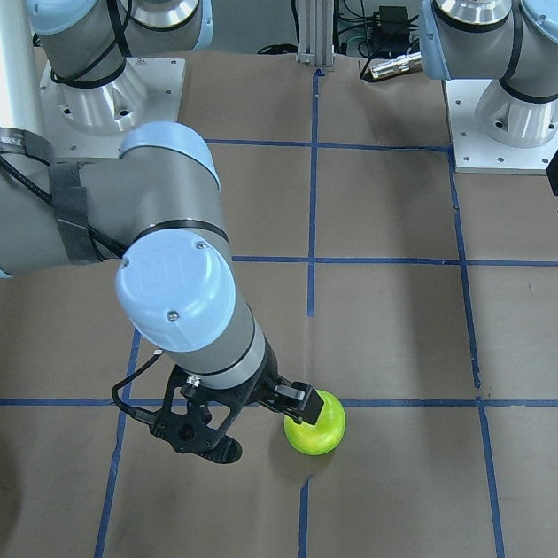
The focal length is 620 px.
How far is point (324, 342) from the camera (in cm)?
90.0
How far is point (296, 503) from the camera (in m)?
0.788
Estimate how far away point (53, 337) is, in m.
0.883
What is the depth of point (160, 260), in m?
0.424
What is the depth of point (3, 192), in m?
0.461
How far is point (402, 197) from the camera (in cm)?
104.4
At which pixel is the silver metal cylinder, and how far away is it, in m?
(400, 64), 1.181 m
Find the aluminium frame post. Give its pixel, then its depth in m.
(315, 5), 1.090 m
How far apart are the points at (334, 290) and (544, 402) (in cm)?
34.7
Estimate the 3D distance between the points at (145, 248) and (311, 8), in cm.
82.7
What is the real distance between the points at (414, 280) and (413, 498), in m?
0.333
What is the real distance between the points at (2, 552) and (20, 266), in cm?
45.0
